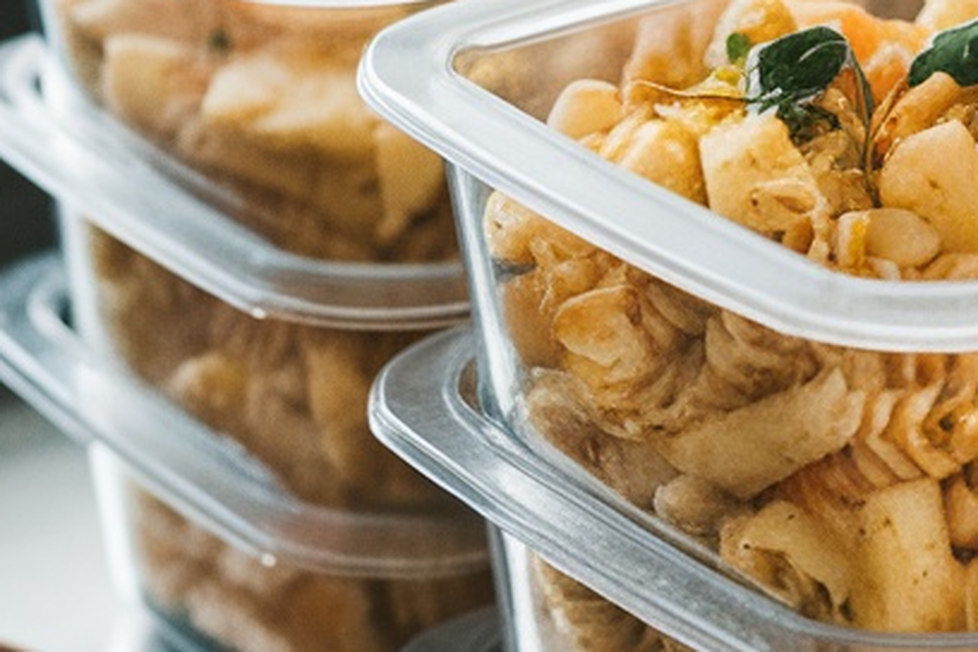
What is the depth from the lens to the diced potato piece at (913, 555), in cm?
56.7
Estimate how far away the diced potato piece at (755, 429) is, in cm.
57.3
